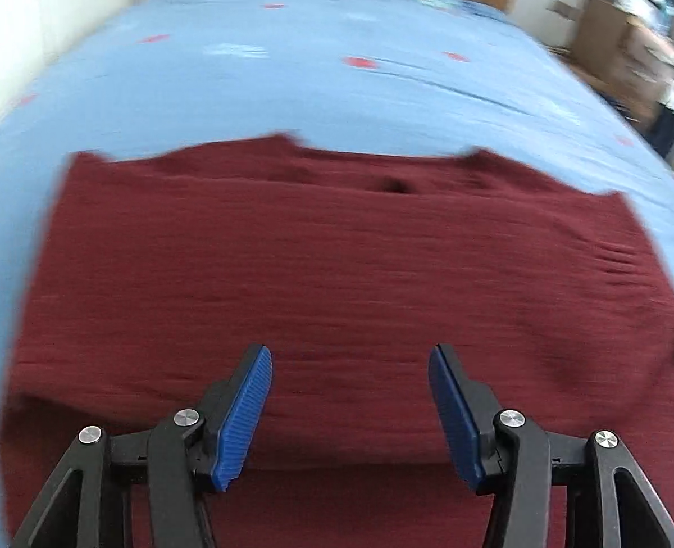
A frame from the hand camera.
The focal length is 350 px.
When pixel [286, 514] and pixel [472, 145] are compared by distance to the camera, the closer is pixel [286, 514].
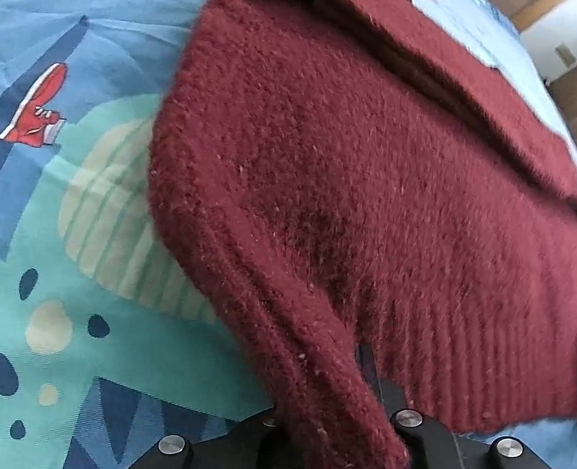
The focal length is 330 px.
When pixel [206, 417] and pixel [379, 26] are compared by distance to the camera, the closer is pixel [206, 417].
